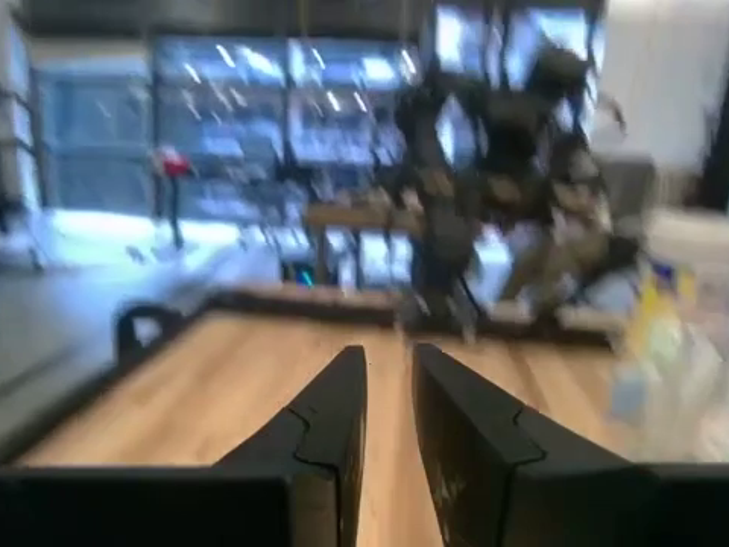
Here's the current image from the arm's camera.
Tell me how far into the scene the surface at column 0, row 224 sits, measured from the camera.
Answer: 4.16 m.
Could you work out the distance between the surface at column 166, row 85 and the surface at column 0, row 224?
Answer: 1.95 m.
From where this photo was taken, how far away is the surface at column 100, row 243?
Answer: 4.33 m.
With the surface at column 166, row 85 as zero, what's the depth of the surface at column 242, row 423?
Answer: -4.20 m.
